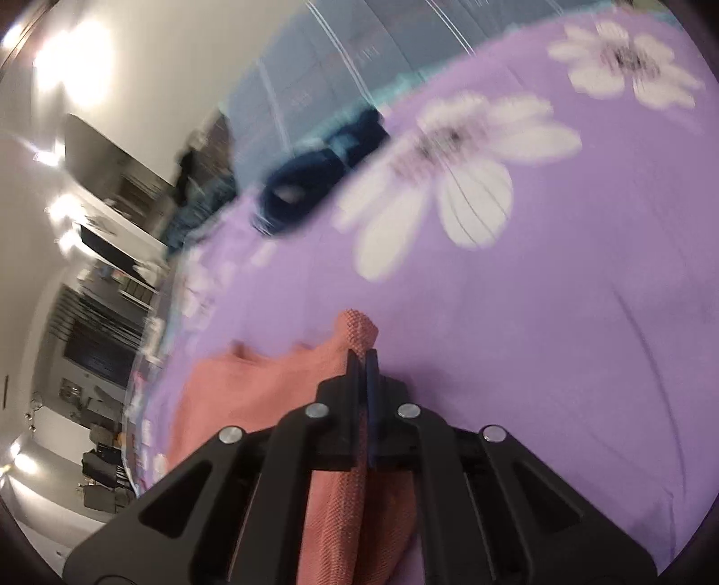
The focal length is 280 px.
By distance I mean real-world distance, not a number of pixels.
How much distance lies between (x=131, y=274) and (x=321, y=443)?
454.9 centimetres

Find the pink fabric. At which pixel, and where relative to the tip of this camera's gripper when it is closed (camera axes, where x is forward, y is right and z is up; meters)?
(354, 333), offset (0.000, -0.004, 0.014)

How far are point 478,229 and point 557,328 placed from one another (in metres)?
0.076

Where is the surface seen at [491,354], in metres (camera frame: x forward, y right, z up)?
(0.117, 0.061, -0.032)

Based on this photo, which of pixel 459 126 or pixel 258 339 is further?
pixel 258 339

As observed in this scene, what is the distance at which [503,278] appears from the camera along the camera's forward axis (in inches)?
5.06

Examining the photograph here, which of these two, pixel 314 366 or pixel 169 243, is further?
pixel 169 243

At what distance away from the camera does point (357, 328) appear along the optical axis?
0.131 m

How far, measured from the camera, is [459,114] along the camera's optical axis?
25.2 cm

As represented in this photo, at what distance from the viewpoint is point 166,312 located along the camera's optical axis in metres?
0.841

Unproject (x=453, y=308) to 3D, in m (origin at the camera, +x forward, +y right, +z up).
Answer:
(0.142, 0.050, -0.012)

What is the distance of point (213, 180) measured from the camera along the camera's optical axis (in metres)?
1.169

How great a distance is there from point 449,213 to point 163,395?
30.85 inches

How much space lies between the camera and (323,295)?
234 millimetres

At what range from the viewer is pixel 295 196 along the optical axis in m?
0.331

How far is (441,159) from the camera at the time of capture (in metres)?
0.210

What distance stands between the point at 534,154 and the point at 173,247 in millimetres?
1396

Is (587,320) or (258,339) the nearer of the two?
(587,320)
